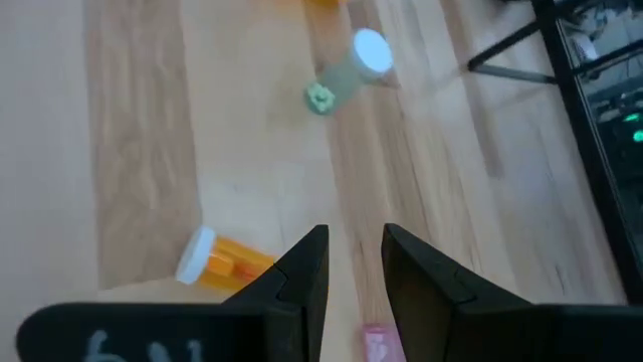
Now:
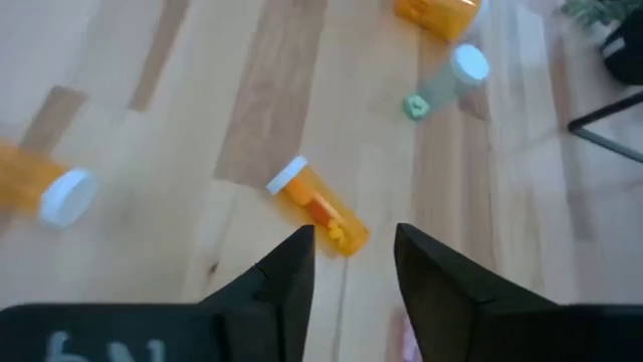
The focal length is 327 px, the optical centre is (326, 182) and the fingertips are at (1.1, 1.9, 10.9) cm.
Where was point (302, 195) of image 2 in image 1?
[222, 266]
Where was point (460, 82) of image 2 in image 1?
[364, 77]
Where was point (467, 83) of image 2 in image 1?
[371, 77]
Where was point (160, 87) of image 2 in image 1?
out of view
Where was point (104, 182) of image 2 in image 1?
out of view
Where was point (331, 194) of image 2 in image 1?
[255, 249]
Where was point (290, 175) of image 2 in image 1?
[203, 256]
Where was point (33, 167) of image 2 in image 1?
out of view
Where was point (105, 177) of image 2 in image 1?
out of view
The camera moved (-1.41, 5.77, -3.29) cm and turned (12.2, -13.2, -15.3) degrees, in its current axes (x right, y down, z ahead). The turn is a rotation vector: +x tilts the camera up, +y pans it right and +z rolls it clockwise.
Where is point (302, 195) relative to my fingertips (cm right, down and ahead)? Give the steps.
Same point in image 1: (222, 266)
Lens distortion: small
Corrected for the turn = (222, 266) rotated by (-12.2, 13.2, 15.3) degrees = (268, 316)
Disparity in y = 316 - 195 = 121 px
Pixels from centre = 316 - 182 = 134 px
Depth = (focal length * move down - pixels from centre * move ahead) / disparity = (327 * 5.77 - 134 * (-3.29)) / 121 = (1886.79 - (-440.86)) / 121 = 2327.65 / 121 = 19.2 cm
Right of the camera = (x - centre x) * depth / focal length = (302 - 326) * 19.2 / 327 = -1.4 cm
Down from the camera = (y - centre y) * depth / focal length = (195 - 182) * 19.2 / 327 = 0.8 cm
From the fingertips = (right, down, depth) - fingertips = (-1.4, 0.8, 19.2) - (1.1, 1.9, 10.9) = (-2.5, -1.1, 8.3) cm
Between the fingers? no
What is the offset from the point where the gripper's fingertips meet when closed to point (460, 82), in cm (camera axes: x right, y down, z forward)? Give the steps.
Same point in image 1: (364, 77)
Lens distortion: small
Corrected for the turn = (364, 77) rotated by (-12.2, 13.2, 15.3) degrees = (458, 169)
Disparity in y = 169 - 82 = 87 px
Pixels from centre = 169 - 182 = -13 px
Depth = (focal length * move down - pixels from centre * move ahead) / disparity = (327 * 5.77 - (-13) * (-3.29)) / 87 = (1886.79 - 42.77) / 87 = 1844.02 / 87 = 21.2 cm
Right of the camera = (x - centre x) * depth / focal length = (460 - 326) * 21.2 / 327 = 8.7 cm
Down from the camera = (y - centre y) * depth / focal length = (82 - 182) * 21.2 / 327 = -6.5 cm
From the fingertips = (right, down, depth) - fingertips = (8.7, -6.5, 21.2) - (1.1, 1.9, 10.9) = (7.6, -8.4, 10.3) cm
Between the fingers? no
